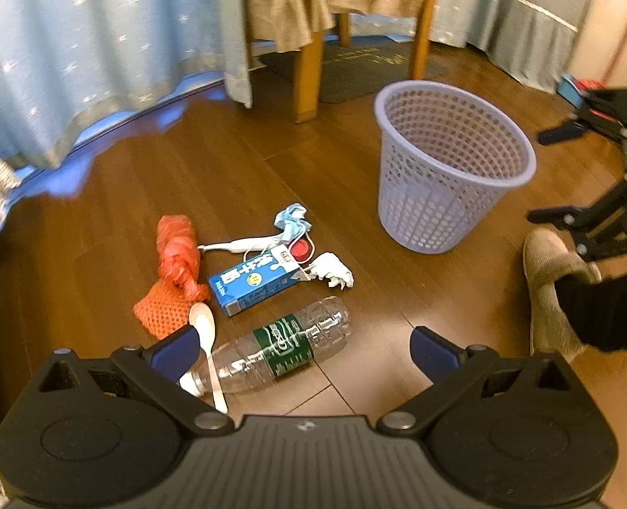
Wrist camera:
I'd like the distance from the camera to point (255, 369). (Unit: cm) 36.1 cm
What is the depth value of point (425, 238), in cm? 47.8 cm
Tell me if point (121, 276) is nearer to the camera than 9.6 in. no
